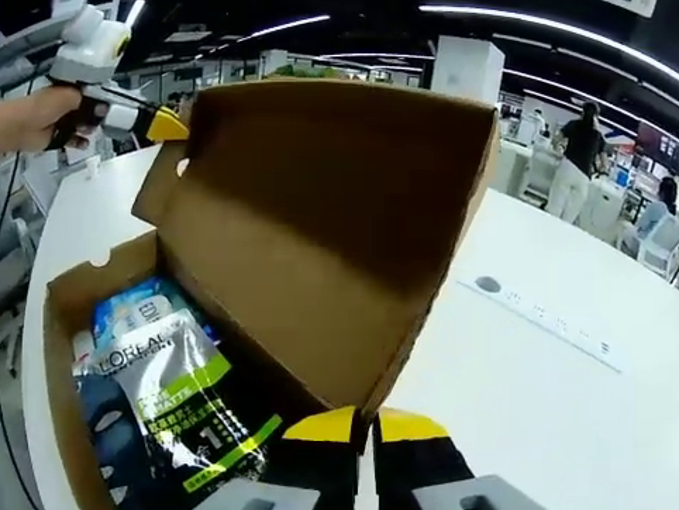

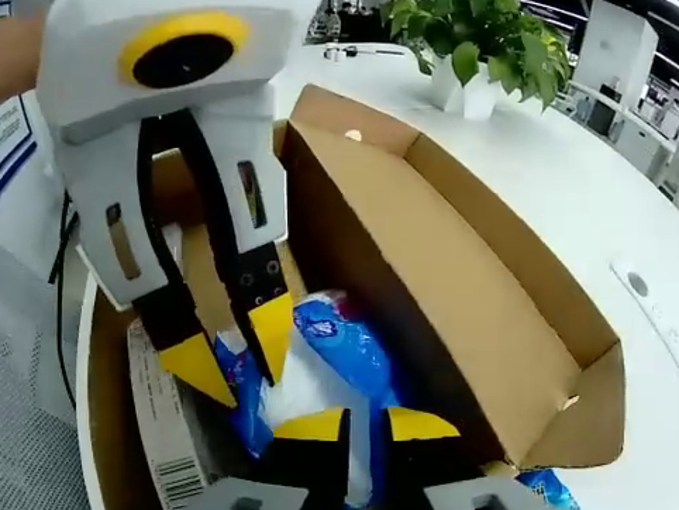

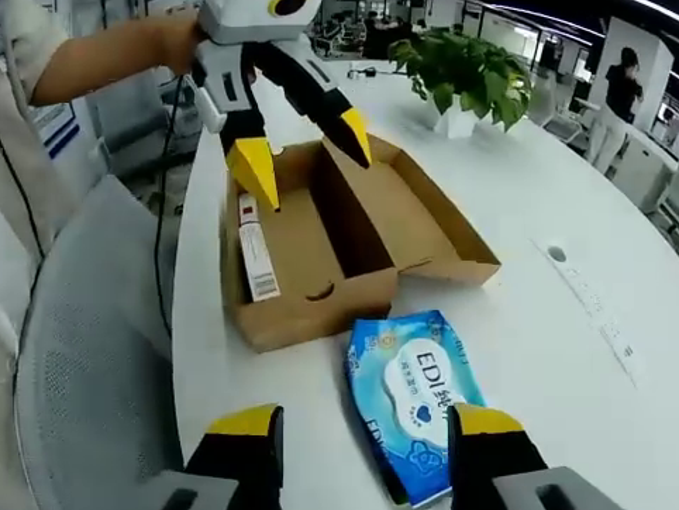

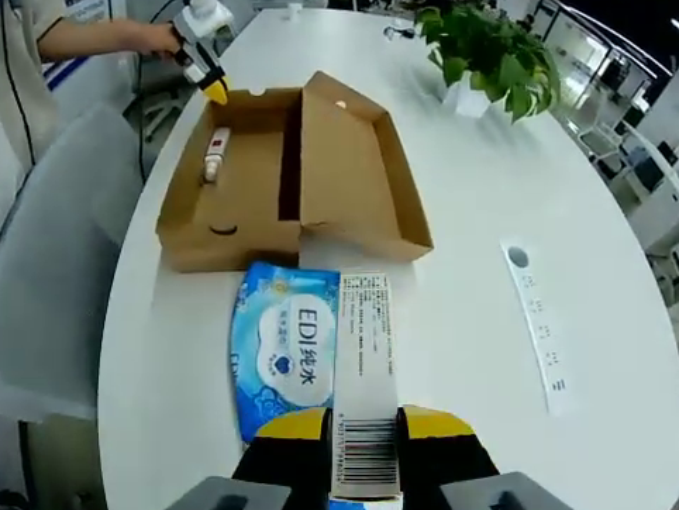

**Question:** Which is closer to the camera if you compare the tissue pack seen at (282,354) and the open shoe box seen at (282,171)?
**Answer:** the tissue pack

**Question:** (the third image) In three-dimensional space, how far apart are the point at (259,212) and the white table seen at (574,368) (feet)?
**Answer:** approx 1.7 ft

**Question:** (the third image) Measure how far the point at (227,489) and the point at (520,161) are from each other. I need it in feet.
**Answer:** About 2.7 ft apart.

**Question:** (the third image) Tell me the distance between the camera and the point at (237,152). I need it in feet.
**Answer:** 0.5 ft, roughly.

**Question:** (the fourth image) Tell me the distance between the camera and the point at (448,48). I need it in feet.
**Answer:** Roughly 1.7 ft from the viewpoint.

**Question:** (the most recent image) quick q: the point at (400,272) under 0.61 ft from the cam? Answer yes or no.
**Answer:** No.

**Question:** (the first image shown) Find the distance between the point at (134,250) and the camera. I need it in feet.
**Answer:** It's 0.9 ft away.

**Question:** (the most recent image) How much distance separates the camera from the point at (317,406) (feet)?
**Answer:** It's about 0.8 ft away.

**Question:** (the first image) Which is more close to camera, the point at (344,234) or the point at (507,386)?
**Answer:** The point at (344,234), by the look of it.

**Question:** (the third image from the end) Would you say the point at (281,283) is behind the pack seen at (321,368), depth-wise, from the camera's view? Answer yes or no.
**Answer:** No.

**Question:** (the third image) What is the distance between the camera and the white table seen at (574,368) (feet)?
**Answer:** The camera is 0.9 ft from the white table seen at (574,368).

